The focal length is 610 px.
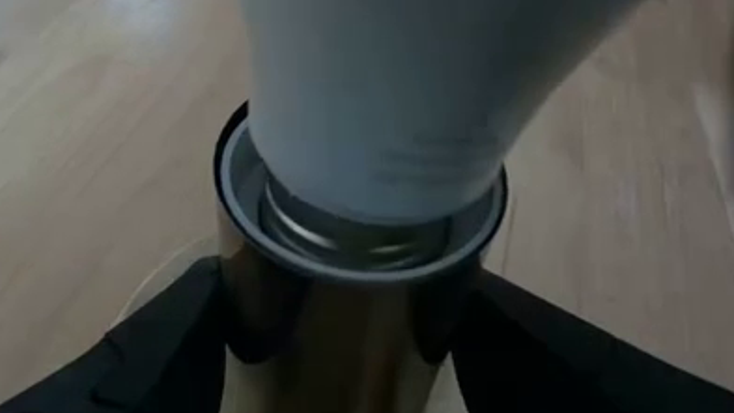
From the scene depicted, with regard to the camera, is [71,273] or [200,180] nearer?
[71,273]

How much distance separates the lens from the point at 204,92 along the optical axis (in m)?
0.22

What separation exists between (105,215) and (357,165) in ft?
0.42

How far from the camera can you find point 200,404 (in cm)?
8.1

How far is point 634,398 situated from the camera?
6.6 centimetres

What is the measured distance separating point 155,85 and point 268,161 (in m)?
0.16

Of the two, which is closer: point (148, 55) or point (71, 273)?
point (71, 273)

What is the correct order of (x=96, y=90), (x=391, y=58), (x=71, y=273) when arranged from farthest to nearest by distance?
(x=96, y=90), (x=71, y=273), (x=391, y=58)

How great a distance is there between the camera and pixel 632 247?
0.625 ft

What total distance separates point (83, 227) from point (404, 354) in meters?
0.12

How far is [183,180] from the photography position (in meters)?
0.18

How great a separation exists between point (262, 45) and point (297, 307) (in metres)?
0.04

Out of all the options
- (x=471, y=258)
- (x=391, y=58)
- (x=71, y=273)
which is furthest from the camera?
(x=71, y=273)

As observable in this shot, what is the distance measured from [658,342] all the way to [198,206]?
0.13 metres

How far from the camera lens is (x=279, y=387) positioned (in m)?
0.10

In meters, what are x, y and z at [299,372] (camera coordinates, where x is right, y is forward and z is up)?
(-0.011, 0.095, -0.026)

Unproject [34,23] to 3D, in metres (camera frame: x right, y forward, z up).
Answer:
(-0.142, 0.239, 0.078)

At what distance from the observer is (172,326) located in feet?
0.25

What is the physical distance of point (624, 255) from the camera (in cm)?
18.8

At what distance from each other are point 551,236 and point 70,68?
0.18m

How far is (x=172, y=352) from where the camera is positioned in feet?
0.23

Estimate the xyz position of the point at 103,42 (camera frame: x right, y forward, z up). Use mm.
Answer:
(-108, 235, 68)

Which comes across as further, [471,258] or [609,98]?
[609,98]
